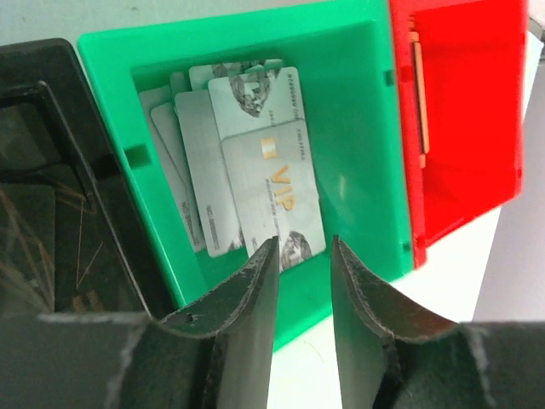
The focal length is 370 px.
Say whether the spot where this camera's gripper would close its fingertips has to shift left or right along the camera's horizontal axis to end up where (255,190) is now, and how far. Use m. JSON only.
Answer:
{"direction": "left", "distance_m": 0.022}

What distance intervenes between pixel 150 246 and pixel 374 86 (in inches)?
4.59

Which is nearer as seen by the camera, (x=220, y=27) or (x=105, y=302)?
(x=220, y=27)

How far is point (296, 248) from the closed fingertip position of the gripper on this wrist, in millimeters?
84

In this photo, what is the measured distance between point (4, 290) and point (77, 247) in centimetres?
3.0

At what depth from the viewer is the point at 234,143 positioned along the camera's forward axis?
197mm

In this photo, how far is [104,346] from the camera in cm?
3.3

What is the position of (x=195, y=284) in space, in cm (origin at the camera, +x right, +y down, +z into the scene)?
(-2.8, 2.9, 13.6)

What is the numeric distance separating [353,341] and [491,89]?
23.2cm

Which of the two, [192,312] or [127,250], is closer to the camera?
[192,312]

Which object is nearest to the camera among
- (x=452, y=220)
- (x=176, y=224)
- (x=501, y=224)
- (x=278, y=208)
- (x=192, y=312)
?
(x=192, y=312)

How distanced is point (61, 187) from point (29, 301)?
51mm

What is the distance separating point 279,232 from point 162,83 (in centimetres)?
10.3

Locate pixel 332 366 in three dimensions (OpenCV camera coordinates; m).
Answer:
(0.051, 0.136, 0.304)

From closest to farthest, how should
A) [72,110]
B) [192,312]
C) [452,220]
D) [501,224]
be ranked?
[192,312] < [72,110] < [452,220] < [501,224]

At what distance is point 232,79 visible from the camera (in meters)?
0.19

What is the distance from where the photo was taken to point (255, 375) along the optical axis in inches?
3.16

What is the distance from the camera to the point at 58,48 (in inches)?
4.01

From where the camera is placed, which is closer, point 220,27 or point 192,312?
point 192,312

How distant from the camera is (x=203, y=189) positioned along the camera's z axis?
0.19m

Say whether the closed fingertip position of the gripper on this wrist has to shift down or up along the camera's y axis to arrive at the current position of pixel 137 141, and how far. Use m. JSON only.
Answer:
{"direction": "up", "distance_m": 0.036}

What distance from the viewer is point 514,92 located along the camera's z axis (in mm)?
223

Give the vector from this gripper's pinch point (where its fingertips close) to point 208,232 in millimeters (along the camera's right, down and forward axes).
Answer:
(-46, -2, 49)

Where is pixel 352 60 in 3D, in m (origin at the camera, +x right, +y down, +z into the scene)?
(0.038, -0.068, 0.171)

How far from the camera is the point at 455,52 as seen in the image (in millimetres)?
248

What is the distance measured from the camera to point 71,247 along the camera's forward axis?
6.62 inches

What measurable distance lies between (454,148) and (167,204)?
0.24 metres
